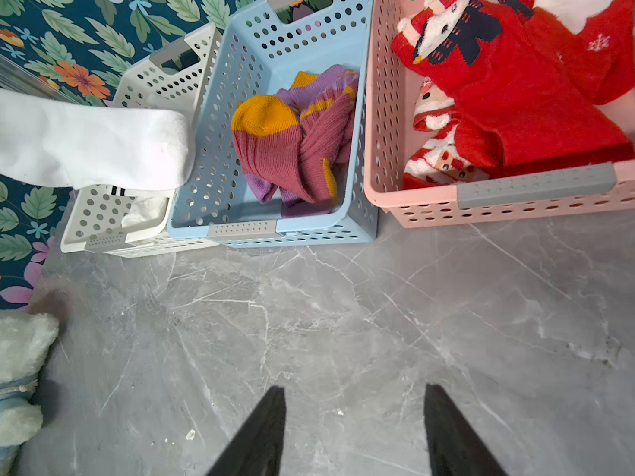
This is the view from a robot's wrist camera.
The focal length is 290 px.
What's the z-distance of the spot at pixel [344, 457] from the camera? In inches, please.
The depth is 9.6 inches.

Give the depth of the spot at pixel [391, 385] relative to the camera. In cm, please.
24.0 centimeters.

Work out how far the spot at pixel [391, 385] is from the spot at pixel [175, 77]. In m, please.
Roughly 0.537 meters in a straight line.

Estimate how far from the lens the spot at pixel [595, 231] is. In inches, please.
Close to 7.9 inches.

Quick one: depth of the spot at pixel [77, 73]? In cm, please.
Close to 63.0 centimeters.

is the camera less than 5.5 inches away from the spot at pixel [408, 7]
No.

